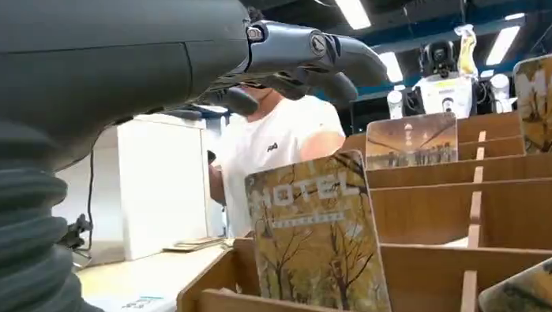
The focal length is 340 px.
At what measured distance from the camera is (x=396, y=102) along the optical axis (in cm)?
203.2

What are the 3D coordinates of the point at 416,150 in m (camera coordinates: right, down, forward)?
(0.077, -0.003, 0.185)

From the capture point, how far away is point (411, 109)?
202.6 cm

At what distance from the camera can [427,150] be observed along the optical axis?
181 mm

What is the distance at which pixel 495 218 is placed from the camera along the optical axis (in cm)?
12.9

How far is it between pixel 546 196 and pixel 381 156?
0.085 meters

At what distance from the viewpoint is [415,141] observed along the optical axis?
0.188 m

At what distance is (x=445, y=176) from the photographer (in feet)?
0.515

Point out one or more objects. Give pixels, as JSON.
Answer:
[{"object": "hotel card", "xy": [316, 234]}]

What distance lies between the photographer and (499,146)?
169mm

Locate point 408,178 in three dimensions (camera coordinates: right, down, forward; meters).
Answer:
(0.065, 0.011, 0.165)

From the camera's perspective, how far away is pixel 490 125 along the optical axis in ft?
0.630
